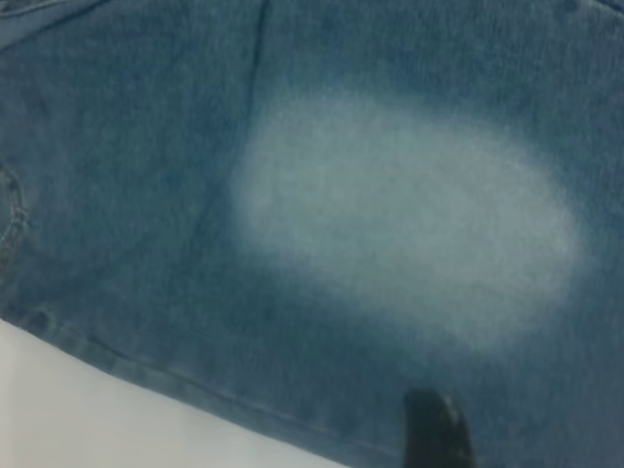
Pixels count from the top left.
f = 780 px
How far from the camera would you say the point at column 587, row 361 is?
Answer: 0.303 m.
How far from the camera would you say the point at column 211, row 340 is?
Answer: 0.377 m.
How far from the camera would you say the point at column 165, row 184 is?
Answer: 0.403 m.
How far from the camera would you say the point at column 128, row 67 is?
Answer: 0.422 m.
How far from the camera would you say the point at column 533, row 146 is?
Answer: 0.321 m.
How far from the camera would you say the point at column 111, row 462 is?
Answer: 0.402 m.
